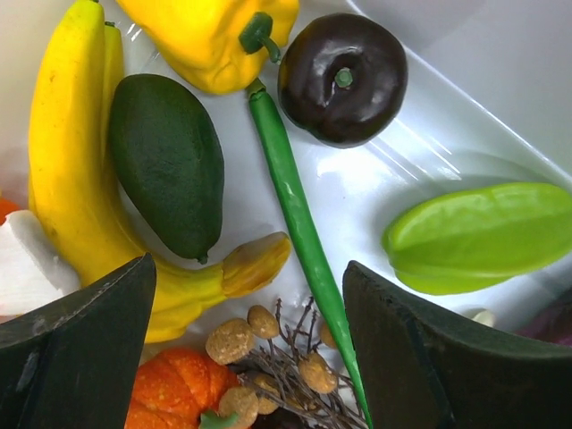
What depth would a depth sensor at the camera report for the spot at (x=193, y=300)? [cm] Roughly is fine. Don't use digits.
Twenty centimetres.

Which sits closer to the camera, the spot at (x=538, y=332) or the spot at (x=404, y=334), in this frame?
The spot at (x=404, y=334).

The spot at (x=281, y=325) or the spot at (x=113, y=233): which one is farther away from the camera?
The spot at (x=281, y=325).

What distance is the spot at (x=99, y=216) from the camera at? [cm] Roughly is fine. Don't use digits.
Eighteen centimetres.

